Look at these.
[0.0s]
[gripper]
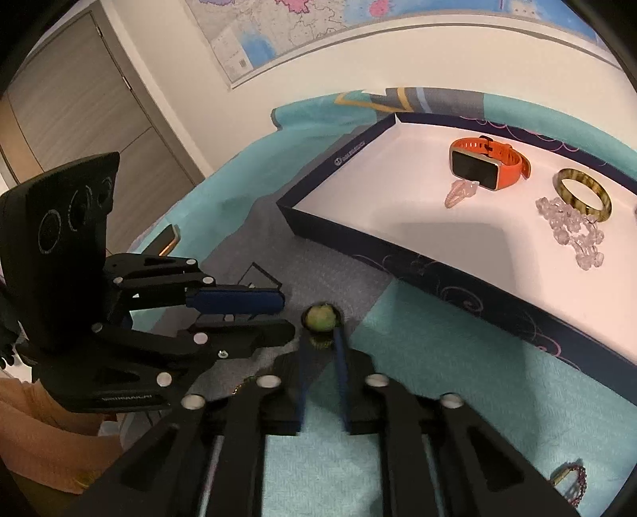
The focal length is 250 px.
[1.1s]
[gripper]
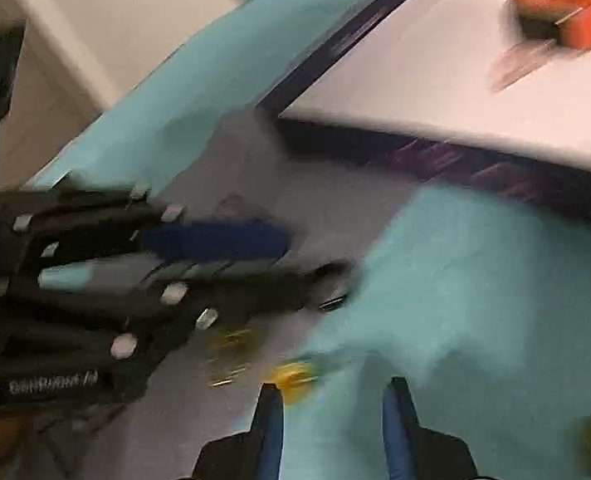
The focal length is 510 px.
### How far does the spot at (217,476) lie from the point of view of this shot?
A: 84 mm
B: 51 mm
A

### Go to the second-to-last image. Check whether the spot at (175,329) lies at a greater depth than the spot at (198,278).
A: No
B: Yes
B

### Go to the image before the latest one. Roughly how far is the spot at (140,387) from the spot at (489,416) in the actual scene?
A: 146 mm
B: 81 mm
A

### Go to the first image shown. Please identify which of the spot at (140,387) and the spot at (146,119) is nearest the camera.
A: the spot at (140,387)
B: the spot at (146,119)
A

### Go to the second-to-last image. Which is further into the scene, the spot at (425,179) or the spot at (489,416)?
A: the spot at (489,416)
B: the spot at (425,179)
B

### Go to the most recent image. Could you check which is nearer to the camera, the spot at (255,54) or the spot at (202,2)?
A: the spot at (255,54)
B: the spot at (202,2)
A

